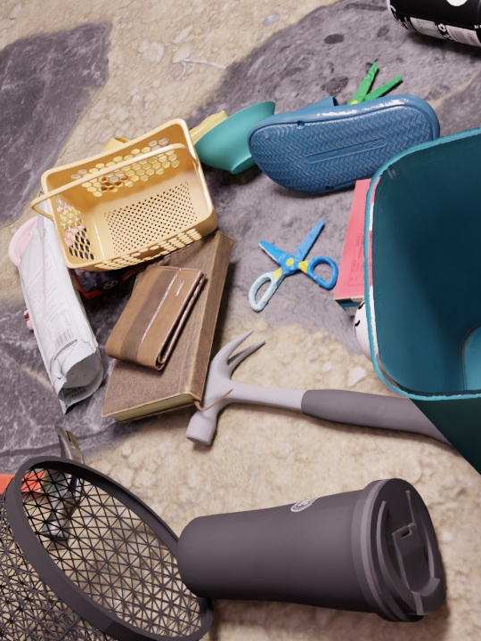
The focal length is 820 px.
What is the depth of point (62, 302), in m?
1.028
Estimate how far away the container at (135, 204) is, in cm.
93.4
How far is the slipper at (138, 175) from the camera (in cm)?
107.4
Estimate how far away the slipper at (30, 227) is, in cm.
116.4
